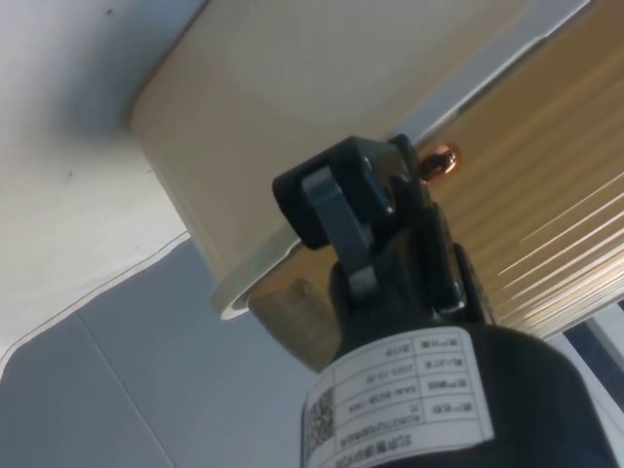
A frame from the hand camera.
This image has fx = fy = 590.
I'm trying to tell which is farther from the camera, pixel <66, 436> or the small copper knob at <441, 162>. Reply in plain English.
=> Probably pixel <66, 436>.
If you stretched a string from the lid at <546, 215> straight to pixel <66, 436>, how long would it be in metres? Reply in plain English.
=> It comes to 1.302 m.
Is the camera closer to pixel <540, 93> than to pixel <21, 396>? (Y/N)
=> Y.
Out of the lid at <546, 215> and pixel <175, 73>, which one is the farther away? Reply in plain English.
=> Pixel <175, 73> is the farther one.
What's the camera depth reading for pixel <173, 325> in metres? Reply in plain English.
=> Its depth is about 1.337 m.
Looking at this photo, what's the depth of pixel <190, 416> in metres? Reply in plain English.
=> Roughly 1.316 m.
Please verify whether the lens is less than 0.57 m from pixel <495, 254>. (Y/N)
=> Y.
